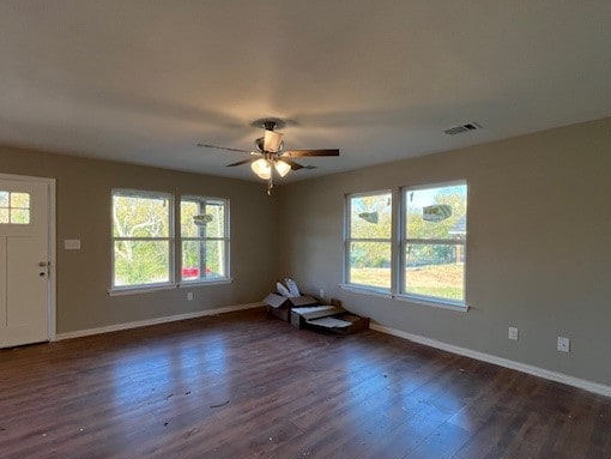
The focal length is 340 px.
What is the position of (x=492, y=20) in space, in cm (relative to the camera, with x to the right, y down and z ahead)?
(91, -101, 173)

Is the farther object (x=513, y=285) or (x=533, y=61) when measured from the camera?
(x=513, y=285)

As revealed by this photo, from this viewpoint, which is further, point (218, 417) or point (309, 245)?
point (309, 245)

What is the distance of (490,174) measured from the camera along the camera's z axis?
376 centimetres

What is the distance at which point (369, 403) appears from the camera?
273cm

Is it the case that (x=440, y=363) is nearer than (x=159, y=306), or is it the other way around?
(x=440, y=363)

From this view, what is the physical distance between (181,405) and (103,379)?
39.3 inches

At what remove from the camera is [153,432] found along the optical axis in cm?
226

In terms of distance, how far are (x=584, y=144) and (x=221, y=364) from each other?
403 cm

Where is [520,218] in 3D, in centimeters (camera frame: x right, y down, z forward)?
(219, -10, 353)

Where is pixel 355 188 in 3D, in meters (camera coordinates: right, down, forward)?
(0.74, -0.60, 5.16)

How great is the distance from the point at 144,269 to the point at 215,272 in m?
1.20

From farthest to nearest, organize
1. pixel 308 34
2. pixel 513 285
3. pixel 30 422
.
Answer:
pixel 513 285, pixel 30 422, pixel 308 34

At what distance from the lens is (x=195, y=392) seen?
285cm

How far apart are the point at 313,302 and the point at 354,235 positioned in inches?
49.4

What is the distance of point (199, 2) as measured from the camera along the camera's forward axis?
5.16 ft

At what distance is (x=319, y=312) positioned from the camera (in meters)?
5.00

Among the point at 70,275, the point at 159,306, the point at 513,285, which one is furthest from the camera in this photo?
the point at 159,306

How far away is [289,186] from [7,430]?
498cm

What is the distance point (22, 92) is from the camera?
2.46 m

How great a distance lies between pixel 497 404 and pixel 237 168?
4.22 metres

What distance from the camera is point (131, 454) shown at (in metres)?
2.01

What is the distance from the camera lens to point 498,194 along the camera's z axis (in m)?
3.70
